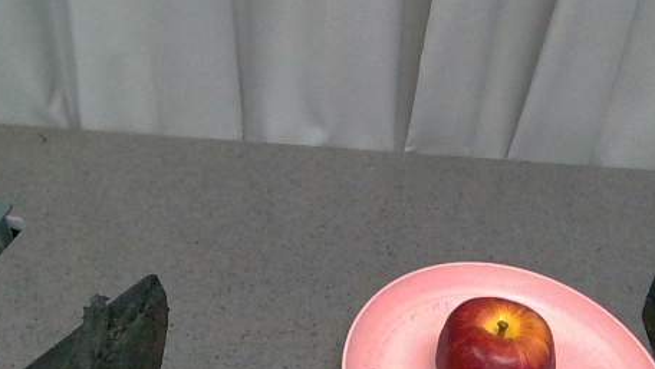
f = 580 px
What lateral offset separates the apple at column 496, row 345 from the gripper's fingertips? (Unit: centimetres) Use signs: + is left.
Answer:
-8.4
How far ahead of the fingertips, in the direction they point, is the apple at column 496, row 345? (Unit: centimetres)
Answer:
18.2
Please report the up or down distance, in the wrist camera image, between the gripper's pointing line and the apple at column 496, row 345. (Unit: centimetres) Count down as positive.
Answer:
19.7
